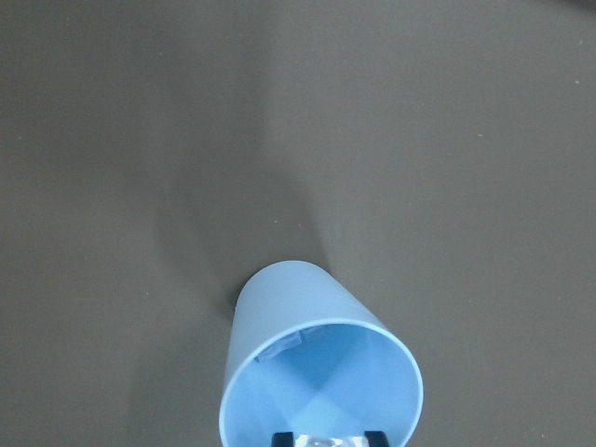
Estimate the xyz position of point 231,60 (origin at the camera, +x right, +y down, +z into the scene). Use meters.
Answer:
(-0.030, -0.074, 0.195)

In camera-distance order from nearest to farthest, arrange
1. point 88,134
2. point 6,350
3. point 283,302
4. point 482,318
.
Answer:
point 283,302 < point 88,134 < point 6,350 < point 482,318

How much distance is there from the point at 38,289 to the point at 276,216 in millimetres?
119

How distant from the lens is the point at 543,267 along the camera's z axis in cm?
26.3

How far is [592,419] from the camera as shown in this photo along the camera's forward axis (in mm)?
311

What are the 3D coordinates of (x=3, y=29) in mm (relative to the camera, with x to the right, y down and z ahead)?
(-120, -80, 174)

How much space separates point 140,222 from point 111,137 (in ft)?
0.134

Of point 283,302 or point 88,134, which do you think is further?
point 88,134

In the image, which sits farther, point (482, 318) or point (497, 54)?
point (482, 318)

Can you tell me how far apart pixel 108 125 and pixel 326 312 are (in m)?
0.127

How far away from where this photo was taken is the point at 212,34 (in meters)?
0.190

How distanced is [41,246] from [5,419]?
0.323 feet

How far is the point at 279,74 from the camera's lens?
0.657ft

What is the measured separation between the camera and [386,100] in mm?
214

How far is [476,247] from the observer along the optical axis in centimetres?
24.9

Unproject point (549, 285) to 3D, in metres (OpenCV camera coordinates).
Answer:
(0.155, 0.037, 0.267)

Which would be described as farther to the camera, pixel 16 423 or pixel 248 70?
pixel 16 423

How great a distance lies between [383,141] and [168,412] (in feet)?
0.614

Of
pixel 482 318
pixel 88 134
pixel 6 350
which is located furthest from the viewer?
pixel 482 318

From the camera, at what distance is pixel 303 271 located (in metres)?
0.208

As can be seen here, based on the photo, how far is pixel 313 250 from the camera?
229 mm

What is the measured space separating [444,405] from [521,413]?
0.200 feet

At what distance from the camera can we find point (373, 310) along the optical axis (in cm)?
24.7
